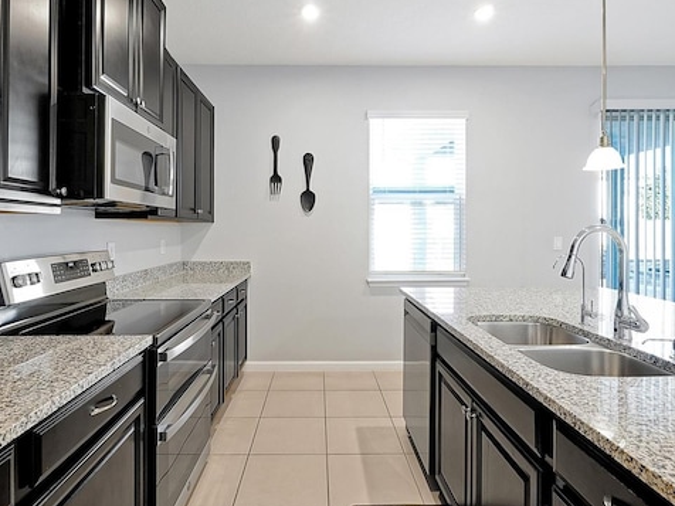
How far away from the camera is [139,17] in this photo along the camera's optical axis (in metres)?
1.94

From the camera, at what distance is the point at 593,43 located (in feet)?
11.7

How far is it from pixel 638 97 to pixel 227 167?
375 centimetres

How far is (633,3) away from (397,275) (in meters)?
2.61

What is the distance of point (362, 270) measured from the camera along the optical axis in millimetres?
4144

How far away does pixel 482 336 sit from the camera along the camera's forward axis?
163cm

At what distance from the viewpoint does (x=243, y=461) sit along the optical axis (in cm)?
257

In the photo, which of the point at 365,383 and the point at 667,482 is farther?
the point at 365,383

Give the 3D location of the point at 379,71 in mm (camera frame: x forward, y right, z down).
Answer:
(4072, 378, -1642)

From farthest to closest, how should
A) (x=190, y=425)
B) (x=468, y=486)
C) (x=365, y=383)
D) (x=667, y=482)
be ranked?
(x=365, y=383)
(x=190, y=425)
(x=468, y=486)
(x=667, y=482)

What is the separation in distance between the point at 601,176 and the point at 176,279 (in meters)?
3.77

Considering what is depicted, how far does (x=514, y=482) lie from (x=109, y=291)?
2.29 metres

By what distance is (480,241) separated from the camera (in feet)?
13.7

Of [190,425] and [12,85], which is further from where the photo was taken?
[190,425]

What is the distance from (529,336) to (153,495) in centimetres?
164

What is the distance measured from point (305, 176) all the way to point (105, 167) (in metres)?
2.60

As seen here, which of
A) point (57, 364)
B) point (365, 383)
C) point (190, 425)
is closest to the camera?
point (57, 364)

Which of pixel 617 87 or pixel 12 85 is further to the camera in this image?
pixel 617 87

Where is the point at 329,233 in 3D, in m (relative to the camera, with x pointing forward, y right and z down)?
(4.14, -0.07, -0.18)

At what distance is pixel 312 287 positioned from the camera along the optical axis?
4157 millimetres

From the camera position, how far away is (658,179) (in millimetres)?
4011

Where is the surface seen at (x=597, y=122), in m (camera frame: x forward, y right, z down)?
(4.06, 2.34, -1.17)

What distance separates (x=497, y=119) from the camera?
4122 mm
